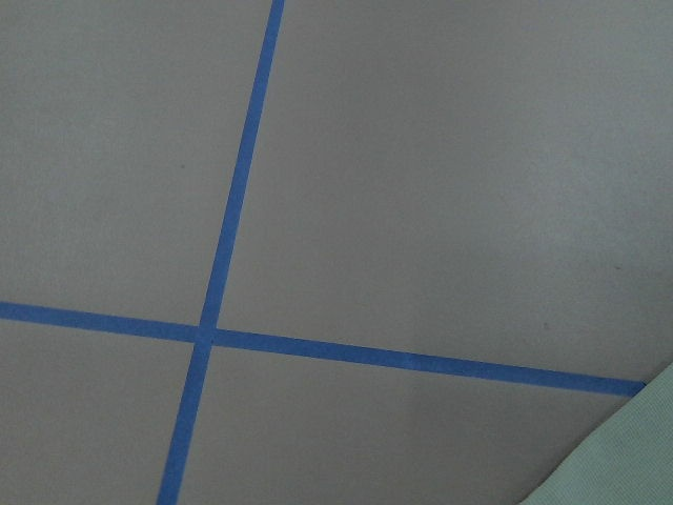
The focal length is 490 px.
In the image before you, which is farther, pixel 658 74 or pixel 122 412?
pixel 658 74

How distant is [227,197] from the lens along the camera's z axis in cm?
32.2

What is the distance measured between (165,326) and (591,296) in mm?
266

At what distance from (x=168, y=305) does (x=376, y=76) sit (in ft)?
0.755

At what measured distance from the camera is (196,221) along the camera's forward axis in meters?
0.313

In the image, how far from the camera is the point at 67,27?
37.0 cm

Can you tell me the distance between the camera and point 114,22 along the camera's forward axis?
0.376 m

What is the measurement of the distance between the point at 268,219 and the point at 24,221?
150mm

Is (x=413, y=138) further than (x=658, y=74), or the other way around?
(x=658, y=74)

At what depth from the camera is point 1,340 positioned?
27.2cm

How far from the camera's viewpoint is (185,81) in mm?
359

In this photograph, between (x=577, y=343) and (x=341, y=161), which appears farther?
(x=341, y=161)

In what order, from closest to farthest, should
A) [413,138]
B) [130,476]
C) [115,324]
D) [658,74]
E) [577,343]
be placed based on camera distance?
1. [130,476]
2. [115,324]
3. [577,343]
4. [413,138]
5. [658,74]

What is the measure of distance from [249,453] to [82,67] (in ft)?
0.968

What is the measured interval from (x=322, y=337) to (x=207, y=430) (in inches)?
3.17

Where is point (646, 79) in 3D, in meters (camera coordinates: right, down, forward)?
(0.256, -0.146, 0.403)

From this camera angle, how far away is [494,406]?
28.1 centimetres

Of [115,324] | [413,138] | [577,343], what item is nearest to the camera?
[115,324]

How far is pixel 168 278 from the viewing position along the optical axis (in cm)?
29.6

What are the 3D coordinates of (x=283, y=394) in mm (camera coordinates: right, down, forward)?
(-30, 78, 274)

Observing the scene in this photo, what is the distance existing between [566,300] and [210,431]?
23.0cm

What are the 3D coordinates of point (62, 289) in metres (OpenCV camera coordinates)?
(-0.161, 0.020, 0.287)

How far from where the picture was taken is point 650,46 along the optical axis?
42.0cm
